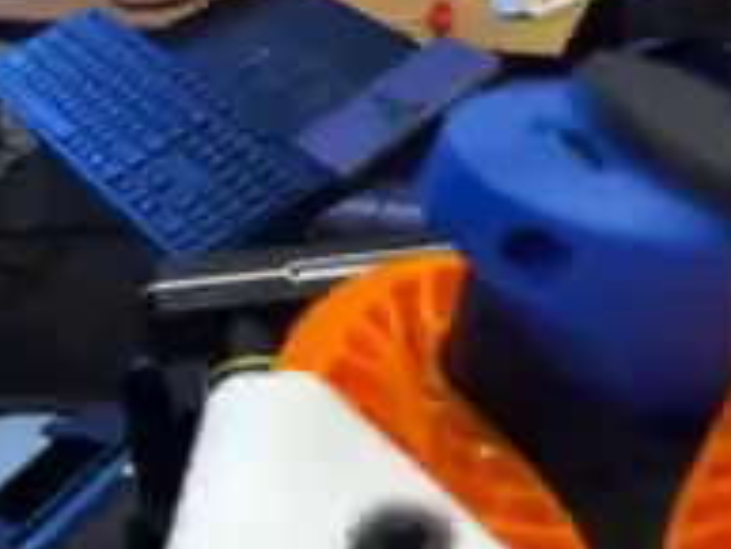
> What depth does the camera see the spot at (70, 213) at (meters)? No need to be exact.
Approximately 2.89 m
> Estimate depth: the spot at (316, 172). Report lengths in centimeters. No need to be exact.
Approximately 108 cm
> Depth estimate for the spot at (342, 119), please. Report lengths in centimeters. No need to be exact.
Approximately 113 cm
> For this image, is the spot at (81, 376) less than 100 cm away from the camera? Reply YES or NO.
NO
